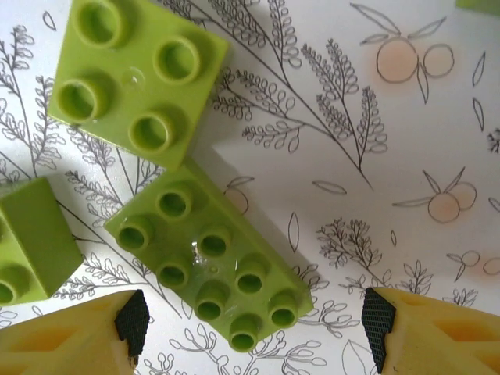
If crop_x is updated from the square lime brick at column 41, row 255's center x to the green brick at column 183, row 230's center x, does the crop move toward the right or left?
Right
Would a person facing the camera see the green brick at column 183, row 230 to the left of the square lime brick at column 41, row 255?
Yes
